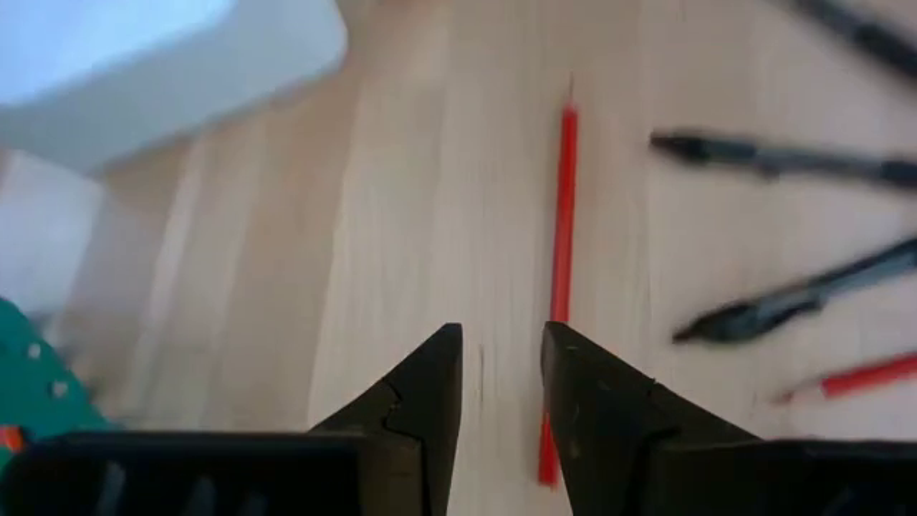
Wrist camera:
<question>Where is the thin red pencil located at (565, 238) left-right relative to the gripper fingers, and how far? I need it in m.</question>
<answer>Right by 0.033 metres.</answer>
<question>I need the approach-axis distance from the fingertips to the thin red pencil located at (565, 238). I need it in m.</question>
<answer>0.093 metres.</answer>
